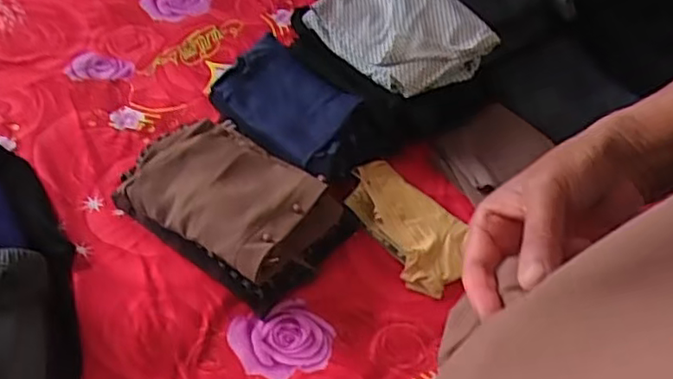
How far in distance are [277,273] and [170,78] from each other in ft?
1.64

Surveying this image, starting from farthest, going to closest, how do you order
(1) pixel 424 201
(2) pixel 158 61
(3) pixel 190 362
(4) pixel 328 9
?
(2) pixel 158 61
(4) pixel 328 9
(1) pixel 424 201
(3) pixel 190 362

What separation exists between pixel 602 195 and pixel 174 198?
68.4 cm

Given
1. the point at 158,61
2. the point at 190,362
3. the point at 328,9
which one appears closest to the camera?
the point at 190,362

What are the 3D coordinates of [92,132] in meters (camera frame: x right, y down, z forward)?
(-0.414, -0.096, 1.139)

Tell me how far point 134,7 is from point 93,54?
178 mm

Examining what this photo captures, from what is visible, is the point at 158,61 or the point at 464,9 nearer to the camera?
the point at 464,9

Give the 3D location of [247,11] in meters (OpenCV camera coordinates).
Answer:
(-0.178, -0.356, 1.342)

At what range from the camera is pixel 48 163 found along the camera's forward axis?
1.08m

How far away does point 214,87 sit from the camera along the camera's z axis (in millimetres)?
1167

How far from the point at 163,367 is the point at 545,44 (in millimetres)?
810

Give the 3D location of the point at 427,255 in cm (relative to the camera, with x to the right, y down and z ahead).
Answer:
(13.1, 9.5, 96.2)

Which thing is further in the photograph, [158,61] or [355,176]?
[158,61]

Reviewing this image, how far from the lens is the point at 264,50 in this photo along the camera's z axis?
1149 mm

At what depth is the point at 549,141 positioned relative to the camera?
42.41 inches

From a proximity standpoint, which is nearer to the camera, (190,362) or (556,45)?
(190,362)

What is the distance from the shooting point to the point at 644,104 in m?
0.39

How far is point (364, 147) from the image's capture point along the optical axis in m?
1.06

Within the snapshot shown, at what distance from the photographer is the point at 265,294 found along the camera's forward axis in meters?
0.93

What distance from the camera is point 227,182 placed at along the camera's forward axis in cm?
94.9

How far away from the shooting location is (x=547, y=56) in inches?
45.17

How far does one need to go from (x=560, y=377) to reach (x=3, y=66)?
1.26 meters

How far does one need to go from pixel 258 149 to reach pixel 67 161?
0.32m
